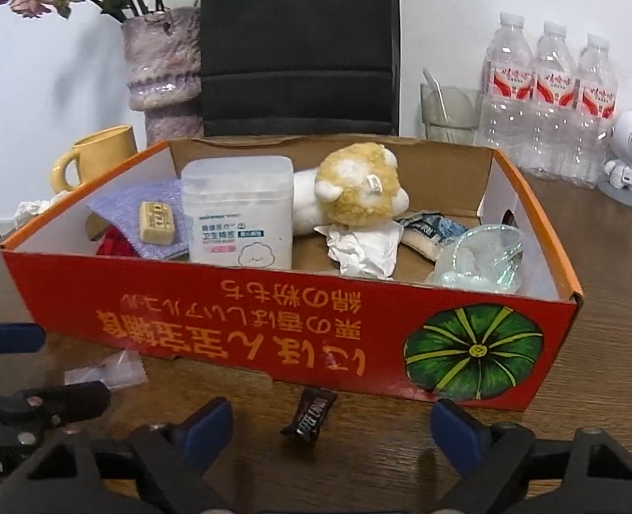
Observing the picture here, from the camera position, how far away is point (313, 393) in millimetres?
183

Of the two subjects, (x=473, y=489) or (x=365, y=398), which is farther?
(x=365, y=398)

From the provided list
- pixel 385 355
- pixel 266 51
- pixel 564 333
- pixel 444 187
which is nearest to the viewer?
pixel 564 333

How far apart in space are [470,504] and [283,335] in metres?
0.126

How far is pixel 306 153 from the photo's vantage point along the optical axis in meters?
0.364

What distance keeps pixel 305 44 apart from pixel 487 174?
10.60 inches

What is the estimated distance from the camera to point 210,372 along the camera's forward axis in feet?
0.663

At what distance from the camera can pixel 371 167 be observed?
24.0cm

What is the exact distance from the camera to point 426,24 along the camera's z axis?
47.6cm

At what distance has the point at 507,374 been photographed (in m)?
0.153

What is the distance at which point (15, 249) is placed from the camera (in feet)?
0.708

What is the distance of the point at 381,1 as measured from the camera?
1.234 ft

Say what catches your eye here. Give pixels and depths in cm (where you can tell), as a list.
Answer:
- plush toy (360, 189): 23.7 cm
- dark wrapped candy (310, 414): 16.8 cm
- clear candy (113, 372)
- black bag (299, 35): 42.9 cm
- box (281, 332): 17.2 cm
- glass (447, 109)

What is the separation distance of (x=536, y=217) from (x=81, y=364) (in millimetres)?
286

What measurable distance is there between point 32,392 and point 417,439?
0.568 ft

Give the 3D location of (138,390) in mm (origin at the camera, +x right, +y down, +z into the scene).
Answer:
(-99, 70, 192)

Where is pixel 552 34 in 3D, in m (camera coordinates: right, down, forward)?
(0.306, -0.313, 0.397)

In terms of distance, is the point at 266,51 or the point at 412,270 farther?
the point at 266,51
